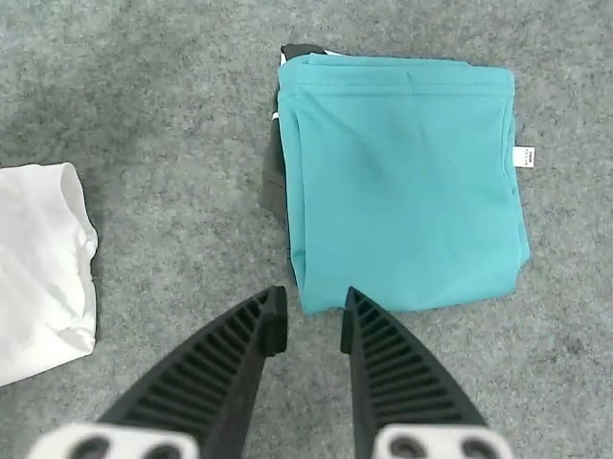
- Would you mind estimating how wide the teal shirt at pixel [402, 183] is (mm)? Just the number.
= 151
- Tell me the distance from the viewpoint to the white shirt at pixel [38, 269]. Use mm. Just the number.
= 288
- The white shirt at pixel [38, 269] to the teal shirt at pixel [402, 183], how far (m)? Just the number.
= 0.247
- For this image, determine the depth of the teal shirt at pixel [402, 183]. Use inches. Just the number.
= 11.0
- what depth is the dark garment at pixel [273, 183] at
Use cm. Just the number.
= 29.5
